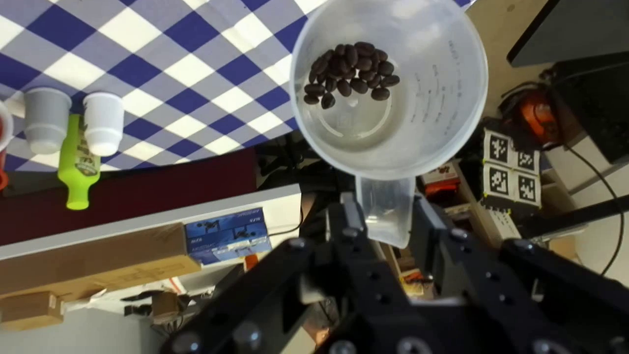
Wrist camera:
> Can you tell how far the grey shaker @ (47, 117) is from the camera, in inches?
15.5 inches or so.
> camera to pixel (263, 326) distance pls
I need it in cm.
Roughly 9.3 centimeters from the viewpoint.
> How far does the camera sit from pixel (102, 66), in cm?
The depth is 38.7 centimeters.
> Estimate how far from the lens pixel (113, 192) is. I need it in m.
Maybe 0.914 meters.
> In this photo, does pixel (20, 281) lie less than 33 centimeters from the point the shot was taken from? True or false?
false
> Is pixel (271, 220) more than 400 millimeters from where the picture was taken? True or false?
true
